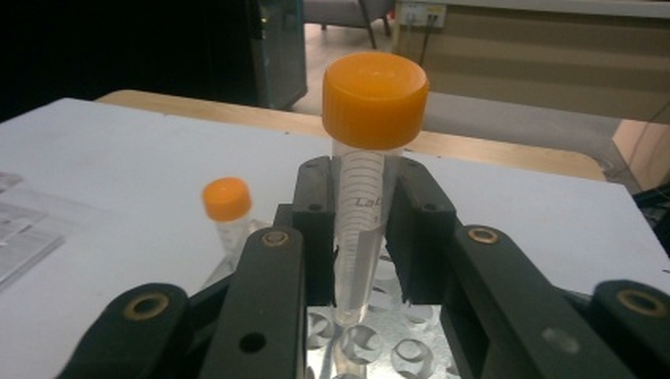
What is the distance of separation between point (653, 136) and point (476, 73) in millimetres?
779

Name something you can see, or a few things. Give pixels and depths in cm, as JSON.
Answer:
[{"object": "capped tube", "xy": [364, 196], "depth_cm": 7.3}, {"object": "orange-capped tube", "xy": [364, 158], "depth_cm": 6.6}]

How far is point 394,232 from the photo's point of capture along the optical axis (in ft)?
0.286

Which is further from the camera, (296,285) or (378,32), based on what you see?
(378,32)

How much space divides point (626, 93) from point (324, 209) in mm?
1631

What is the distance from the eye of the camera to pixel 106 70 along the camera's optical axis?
1.030 m

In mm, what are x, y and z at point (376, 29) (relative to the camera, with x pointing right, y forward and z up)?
(472, 3827, 1790)

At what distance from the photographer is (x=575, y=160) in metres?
0.451

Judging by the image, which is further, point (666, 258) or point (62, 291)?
point (666, 258)

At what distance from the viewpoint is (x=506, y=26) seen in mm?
1283

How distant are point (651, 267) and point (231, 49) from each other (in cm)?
149.1

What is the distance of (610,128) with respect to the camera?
1950 mm

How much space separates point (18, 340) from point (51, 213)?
0.145 m

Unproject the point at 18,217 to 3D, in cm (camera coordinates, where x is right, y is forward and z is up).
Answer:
(-26.2, 28.3, -2.3)

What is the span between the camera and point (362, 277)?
10.1 cm

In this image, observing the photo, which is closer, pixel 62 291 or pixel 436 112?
pixel 62 291

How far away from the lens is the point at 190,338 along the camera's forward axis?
0.190 ft

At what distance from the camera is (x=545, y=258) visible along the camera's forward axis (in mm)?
289
